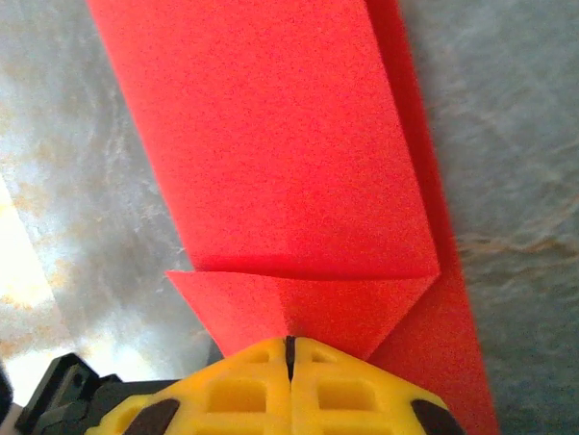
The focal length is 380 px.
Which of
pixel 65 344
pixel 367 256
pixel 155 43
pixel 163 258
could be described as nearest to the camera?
pixel 367 256

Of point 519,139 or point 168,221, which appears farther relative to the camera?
point 168,221

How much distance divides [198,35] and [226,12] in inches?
0.42

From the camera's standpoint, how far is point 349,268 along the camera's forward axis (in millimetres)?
74

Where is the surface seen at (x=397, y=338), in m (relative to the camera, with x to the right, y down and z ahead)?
(0.020, 0.023, 0.070)

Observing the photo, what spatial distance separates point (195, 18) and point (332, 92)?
3.8 cm

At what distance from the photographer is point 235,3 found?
70 mm

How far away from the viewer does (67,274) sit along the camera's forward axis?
0.394 meters

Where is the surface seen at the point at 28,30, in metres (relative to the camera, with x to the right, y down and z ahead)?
(-0.138, -0.099, 0.199)

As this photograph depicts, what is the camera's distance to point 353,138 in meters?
0.062

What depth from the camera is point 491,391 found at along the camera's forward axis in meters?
0.065

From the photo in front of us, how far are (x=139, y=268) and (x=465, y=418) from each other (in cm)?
16.9

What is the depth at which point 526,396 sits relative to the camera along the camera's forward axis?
2.40 inches

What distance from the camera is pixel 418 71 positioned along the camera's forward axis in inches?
2.20

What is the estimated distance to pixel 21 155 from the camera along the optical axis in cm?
35.5

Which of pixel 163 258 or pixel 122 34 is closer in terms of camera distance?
pixel 122 34

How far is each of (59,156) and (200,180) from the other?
193mm

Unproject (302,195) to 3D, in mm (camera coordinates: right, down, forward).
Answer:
(3, -4, 75)

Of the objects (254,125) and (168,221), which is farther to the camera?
(168,221)

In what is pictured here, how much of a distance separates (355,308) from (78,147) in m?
0.189

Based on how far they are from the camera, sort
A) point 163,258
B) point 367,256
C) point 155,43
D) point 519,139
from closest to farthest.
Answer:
point 519,139 < point 367,256 < point 155,43 < point 163,258

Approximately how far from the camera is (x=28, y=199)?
427mm

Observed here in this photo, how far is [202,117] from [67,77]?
128 mm
